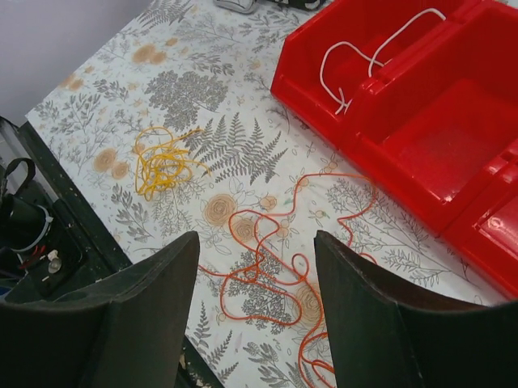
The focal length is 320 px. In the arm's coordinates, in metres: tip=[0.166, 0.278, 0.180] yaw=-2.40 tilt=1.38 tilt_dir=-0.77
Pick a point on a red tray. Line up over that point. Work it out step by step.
Red tray: pixel (429, 125)
Spot straight below the gripper: (315, 302)
Gap right in the picture: about 0.133 m
Gap up in the picture: about 0.168 m
Picture right, in the arm's axes = (cos(yaw), sin(yaw)) = (cos(-2.40), sin(-2.40)) = (-0.737, -0.675)
Picture up, in the arm's axes = (-sin(yaw), cos(yaw)) = (0.675, -0.737)
Move = gap right * picture right + gap up * picture up = 0.133 * (-0.737, -0.675) + 0.168 * (0.675, -0.737) = (0.015, -0.214) m
Target = tip + move = (0.166, 0.278) + (0.015, -0.214) = (0.181, 0.064) m
Length of the move = sqrt(0.015^2 + (-0.214)^2) = 0.215 m
Lined up before the move (within 0.02 m)? 0.215 >= 0.02, so no
